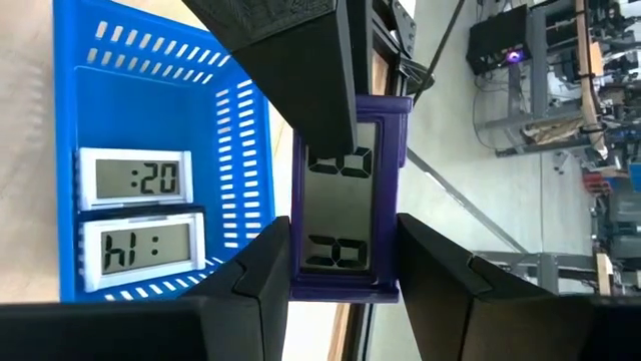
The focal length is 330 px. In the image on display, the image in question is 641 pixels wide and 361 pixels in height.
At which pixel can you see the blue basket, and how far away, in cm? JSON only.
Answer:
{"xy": [160, 112], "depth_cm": 22.5}

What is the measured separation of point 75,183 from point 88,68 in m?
0.07

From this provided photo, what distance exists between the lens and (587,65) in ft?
8.32

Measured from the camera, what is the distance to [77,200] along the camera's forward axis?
17.7 centimetres

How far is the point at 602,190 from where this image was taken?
4385mm

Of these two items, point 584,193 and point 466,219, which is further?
point 584,193

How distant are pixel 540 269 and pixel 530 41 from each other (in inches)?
74.68

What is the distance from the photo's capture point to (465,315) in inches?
2.46

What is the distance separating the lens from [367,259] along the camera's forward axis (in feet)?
0.32

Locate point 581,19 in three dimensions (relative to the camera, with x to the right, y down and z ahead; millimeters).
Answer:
(2215, -1358, 2738)

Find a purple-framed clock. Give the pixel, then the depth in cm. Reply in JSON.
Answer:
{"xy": [345, 217], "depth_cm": 9.7}

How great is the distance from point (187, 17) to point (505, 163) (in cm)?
381.7

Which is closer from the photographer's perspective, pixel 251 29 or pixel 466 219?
pixel 251 29

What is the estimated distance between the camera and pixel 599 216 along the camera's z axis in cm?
432.0

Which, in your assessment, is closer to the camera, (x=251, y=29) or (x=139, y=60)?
(x=251, y=29)

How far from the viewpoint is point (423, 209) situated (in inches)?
84.69

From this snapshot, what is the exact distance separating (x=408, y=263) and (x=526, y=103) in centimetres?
341.6

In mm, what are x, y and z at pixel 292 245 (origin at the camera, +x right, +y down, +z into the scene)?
(-8, 20, 99)

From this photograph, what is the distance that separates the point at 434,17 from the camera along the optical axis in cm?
257.8
